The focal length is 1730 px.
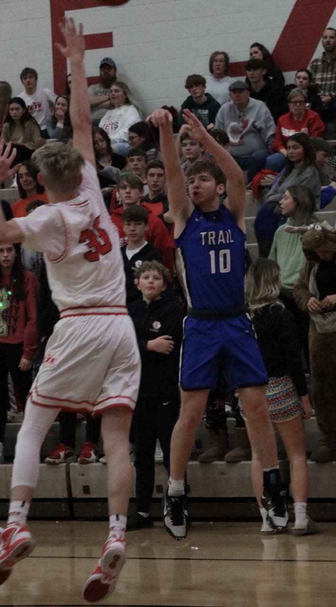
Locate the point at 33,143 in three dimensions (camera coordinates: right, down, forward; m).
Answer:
(-1.65, -1.96, 21.23)

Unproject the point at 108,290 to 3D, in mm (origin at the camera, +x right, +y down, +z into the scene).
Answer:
(-268, -59, 7832)

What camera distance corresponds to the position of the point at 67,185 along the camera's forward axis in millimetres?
7734

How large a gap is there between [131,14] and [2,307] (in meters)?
11.2

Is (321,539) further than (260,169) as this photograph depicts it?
No

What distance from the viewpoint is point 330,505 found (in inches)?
464

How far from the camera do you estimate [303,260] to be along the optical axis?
13687mm

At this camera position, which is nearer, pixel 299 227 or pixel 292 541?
pixel 292 541

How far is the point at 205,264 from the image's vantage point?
32.2 ft

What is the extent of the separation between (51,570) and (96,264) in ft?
7.65

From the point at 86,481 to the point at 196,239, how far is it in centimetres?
350

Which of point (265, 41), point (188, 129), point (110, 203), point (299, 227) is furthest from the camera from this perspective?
point (265, 41)

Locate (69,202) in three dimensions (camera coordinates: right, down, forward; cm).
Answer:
(-44, -45, 776)

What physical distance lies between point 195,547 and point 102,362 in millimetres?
2955

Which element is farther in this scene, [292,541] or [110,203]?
[110,203]

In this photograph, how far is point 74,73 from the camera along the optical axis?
8.18 metres

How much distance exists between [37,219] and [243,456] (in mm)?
5170

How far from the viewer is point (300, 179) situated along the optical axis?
15.1 meters

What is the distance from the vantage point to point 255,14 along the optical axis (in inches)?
897

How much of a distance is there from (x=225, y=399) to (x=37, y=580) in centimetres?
423

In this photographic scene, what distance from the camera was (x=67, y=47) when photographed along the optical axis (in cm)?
861

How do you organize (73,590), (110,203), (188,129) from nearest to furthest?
(73,590) < (188,129) < (110,203)

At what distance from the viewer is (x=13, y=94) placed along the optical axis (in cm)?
2536
